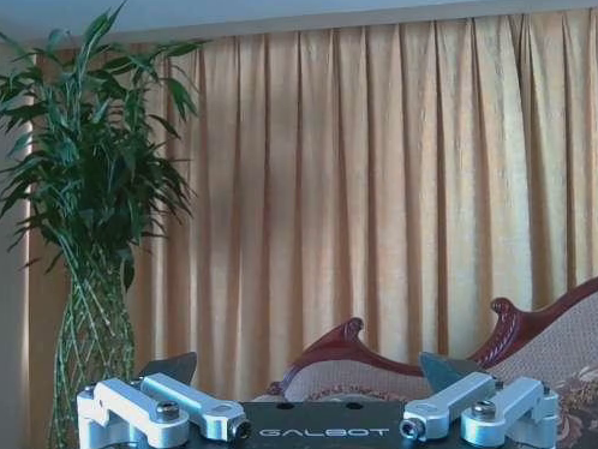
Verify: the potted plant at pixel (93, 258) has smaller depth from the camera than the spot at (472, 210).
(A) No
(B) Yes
(B) Yes
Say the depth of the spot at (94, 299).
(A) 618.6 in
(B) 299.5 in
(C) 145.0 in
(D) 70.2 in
(D) 70.2 in
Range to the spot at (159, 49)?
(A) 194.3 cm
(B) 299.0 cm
(A) 194.3 cm
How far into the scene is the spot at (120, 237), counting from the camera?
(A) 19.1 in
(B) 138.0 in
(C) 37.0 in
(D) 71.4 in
(D) 71.4 in
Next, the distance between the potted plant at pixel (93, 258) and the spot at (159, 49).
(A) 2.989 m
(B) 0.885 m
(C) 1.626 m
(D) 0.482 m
(B) 0.885 m
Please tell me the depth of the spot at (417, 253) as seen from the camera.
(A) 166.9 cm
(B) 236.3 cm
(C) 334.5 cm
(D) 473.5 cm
(B) 236.3 cm
